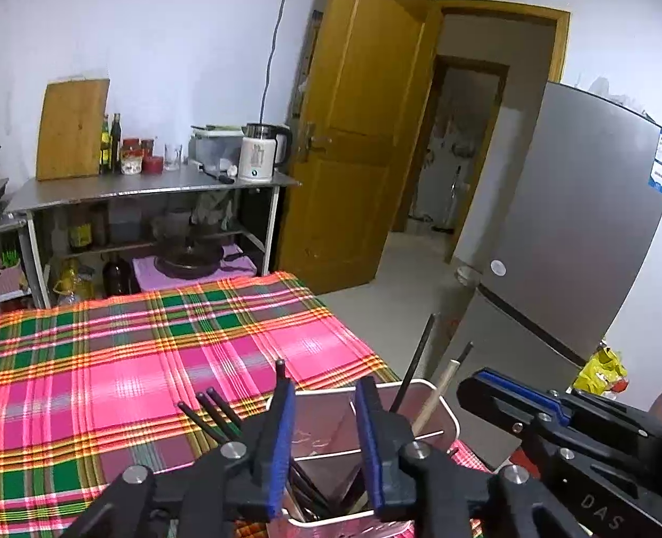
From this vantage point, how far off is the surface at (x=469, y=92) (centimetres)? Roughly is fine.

282cm

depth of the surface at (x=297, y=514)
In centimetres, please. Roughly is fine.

17cm

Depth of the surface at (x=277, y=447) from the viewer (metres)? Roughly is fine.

0.08m

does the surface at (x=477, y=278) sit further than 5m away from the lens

no

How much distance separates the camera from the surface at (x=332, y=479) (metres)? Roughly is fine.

0.22m

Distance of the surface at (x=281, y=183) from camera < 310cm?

yes

